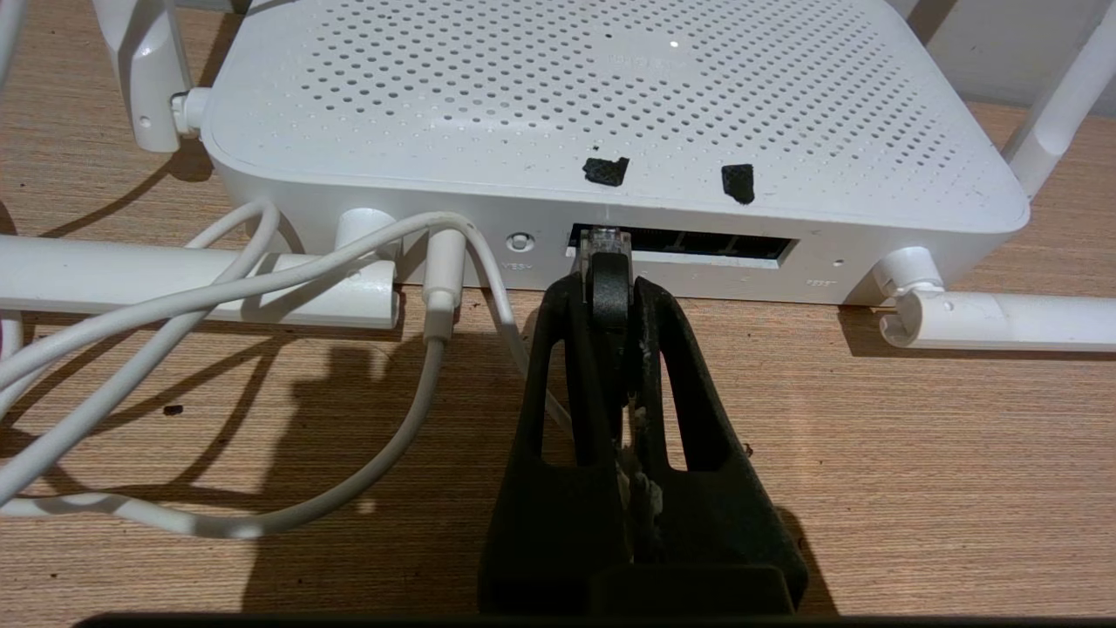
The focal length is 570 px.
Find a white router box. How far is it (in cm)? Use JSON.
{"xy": [404, 107], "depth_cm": 12.9}
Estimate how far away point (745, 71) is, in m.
0.155
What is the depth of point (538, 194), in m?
0.121
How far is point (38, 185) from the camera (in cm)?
14.4
